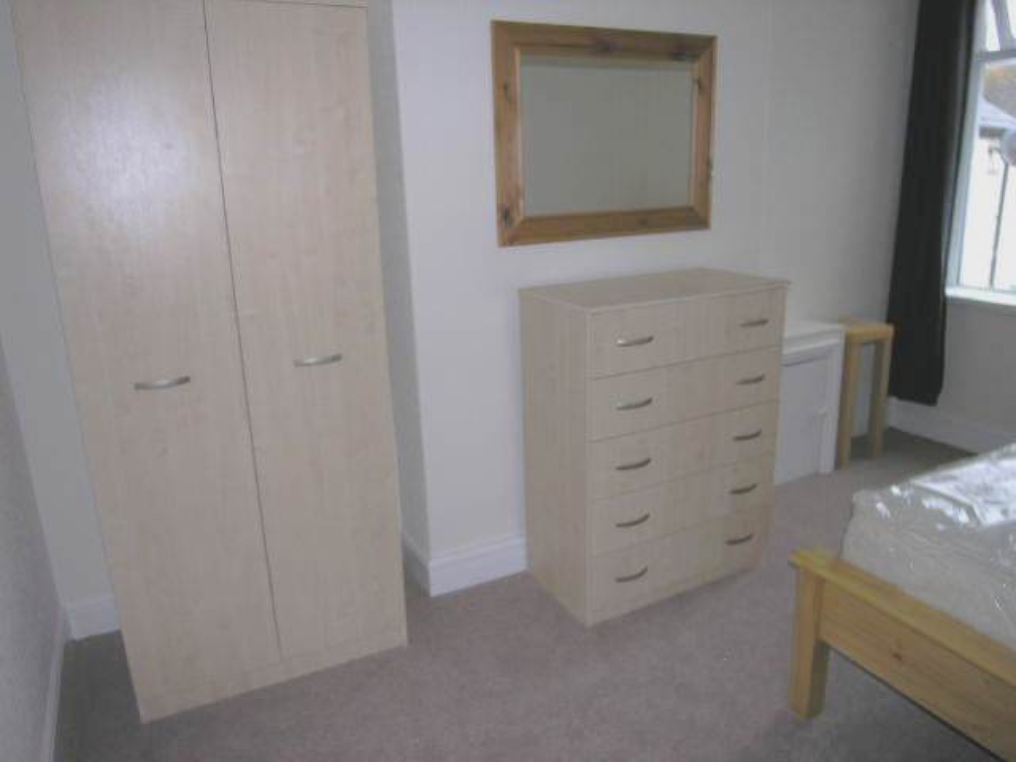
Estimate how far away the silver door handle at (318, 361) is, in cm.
186.2
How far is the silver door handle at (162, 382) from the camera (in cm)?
170.7
